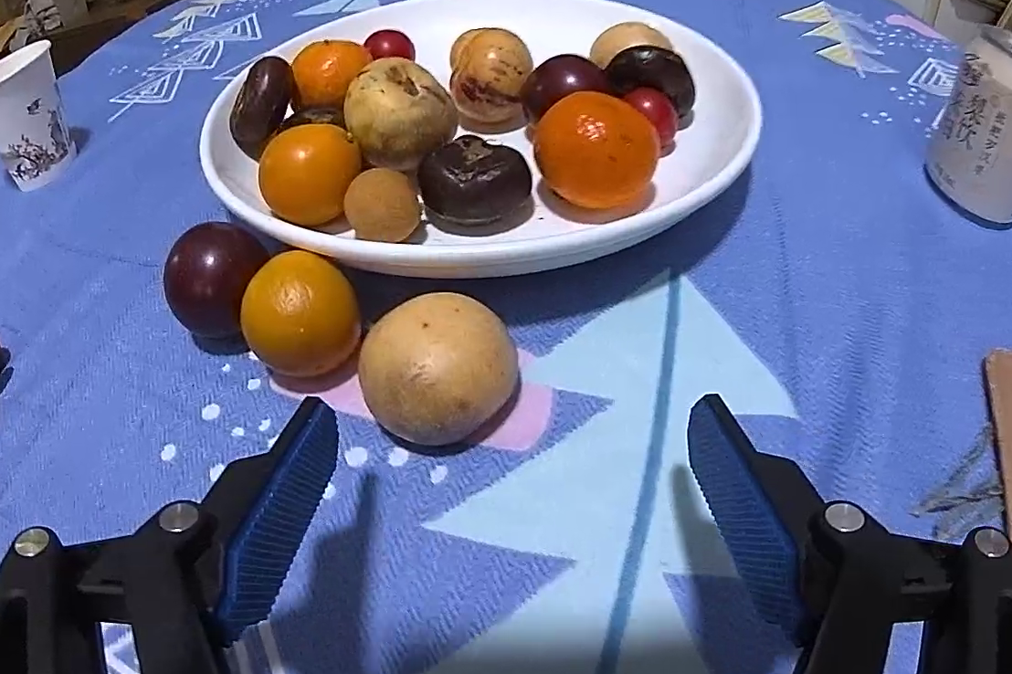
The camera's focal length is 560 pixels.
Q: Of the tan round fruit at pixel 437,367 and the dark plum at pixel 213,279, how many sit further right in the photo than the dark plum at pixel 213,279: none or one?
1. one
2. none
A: 1
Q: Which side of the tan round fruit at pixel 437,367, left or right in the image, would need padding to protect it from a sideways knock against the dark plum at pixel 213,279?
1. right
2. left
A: 2
